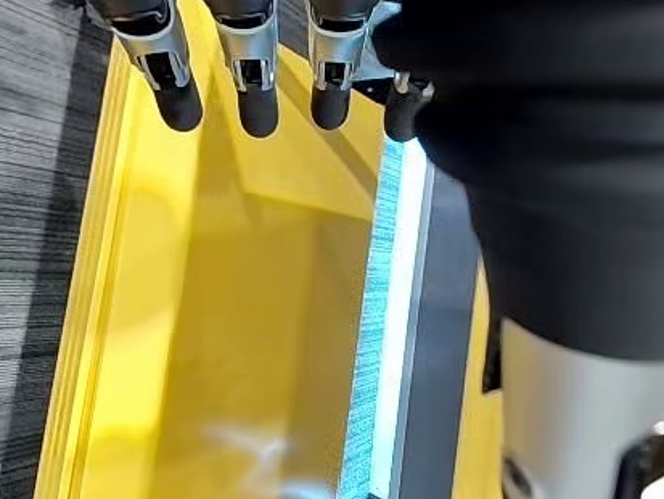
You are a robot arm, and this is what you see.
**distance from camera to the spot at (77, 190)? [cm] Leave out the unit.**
56.9

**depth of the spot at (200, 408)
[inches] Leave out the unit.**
19.5

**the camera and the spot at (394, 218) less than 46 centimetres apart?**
no

